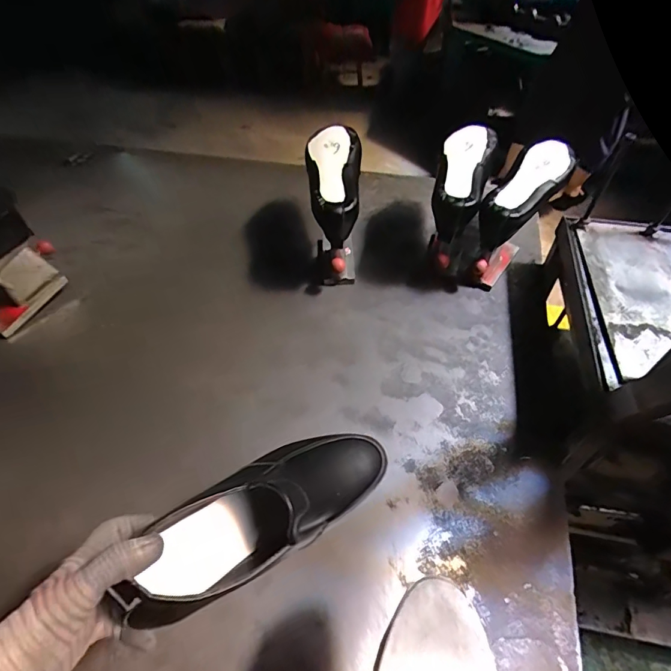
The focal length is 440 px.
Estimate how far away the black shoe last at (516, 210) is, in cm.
81.4
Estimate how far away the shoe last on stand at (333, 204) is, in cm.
84.3
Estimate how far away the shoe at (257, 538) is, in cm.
41.9
